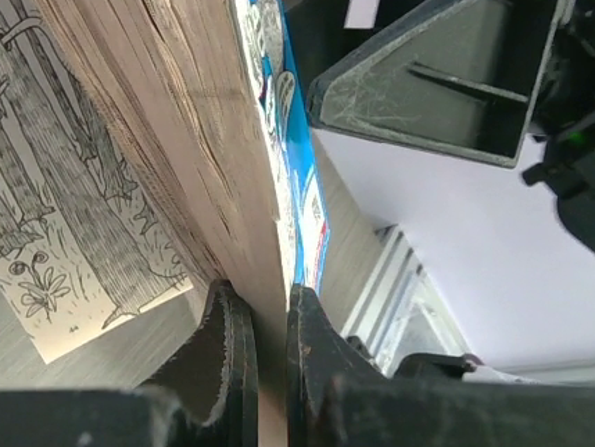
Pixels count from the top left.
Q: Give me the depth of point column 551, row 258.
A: 70.4cm
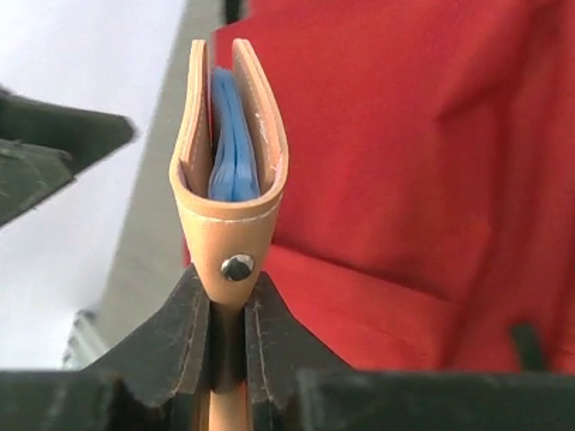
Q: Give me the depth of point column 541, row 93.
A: 23.8cm
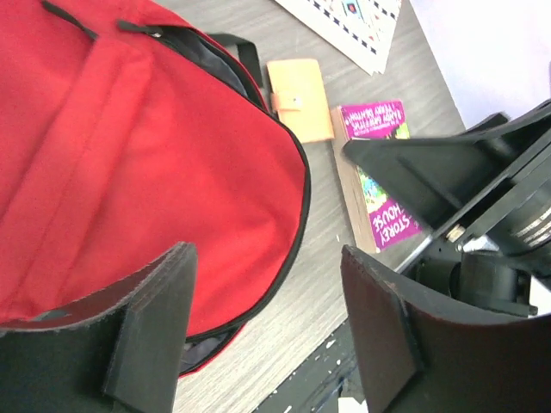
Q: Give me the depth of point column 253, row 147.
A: 31.4cm
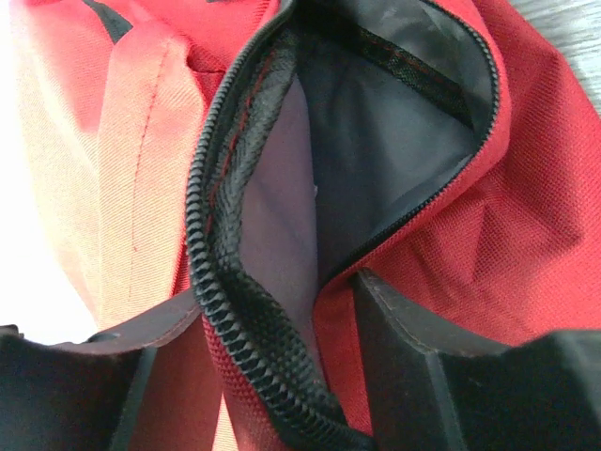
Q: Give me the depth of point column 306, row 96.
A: 15.4cm
